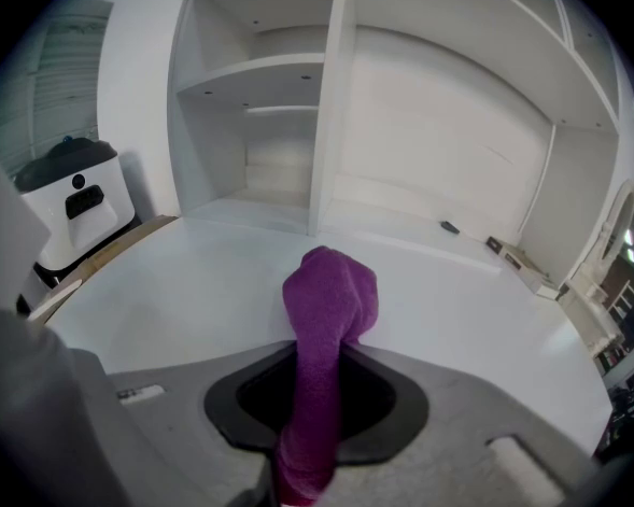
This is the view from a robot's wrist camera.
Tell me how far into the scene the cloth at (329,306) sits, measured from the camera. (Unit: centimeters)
10.1 cm.
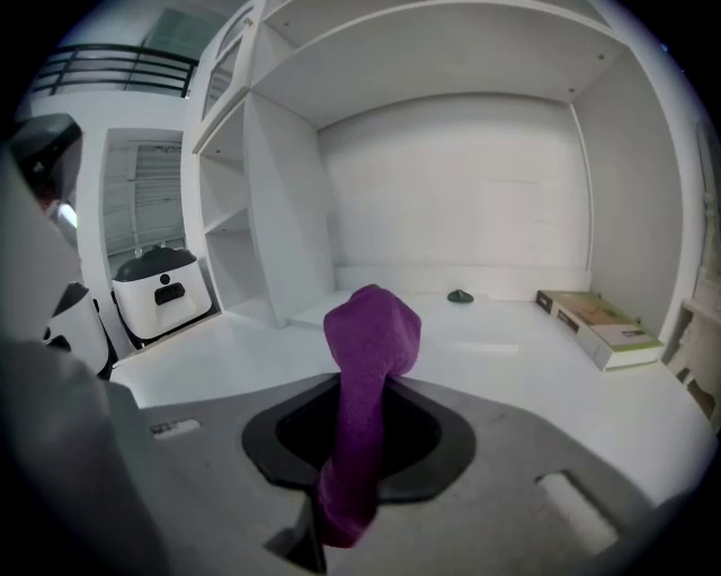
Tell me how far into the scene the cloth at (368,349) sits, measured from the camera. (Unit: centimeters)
9.8 cm.
